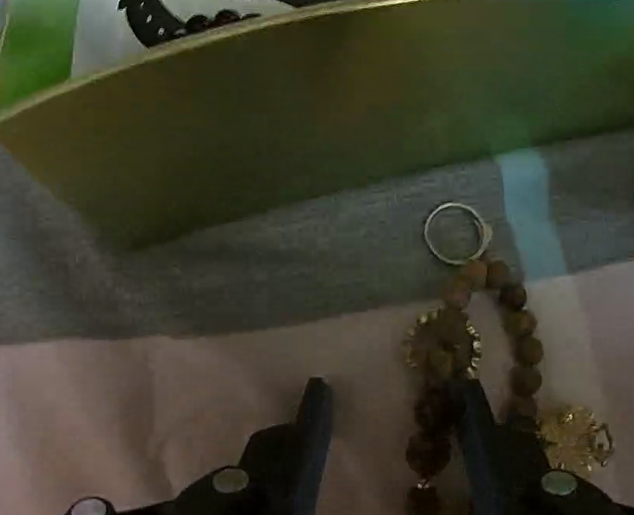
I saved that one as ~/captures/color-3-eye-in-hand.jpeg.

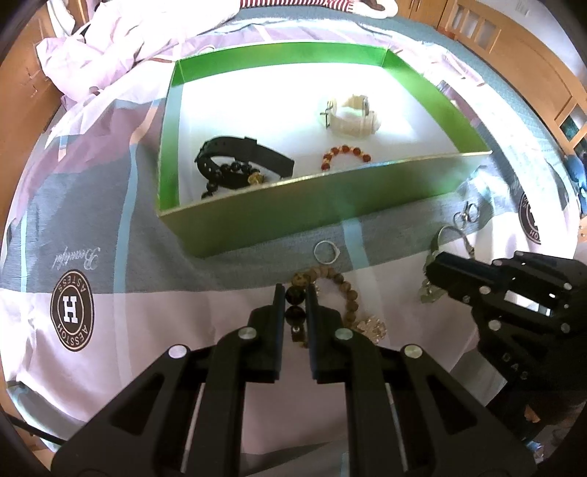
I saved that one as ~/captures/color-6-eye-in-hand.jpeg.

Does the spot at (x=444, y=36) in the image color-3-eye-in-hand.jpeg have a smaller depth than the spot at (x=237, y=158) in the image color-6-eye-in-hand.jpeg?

Yes

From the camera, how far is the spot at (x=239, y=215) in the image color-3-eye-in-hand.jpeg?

Approximately 0.13 meters

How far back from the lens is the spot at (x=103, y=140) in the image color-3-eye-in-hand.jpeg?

Approximately 0.08 meters

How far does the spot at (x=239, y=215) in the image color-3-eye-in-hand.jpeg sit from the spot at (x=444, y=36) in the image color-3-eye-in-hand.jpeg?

Approximately 0.08 meters

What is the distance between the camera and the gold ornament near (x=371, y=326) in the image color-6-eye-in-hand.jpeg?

Approximately 0.14 meters

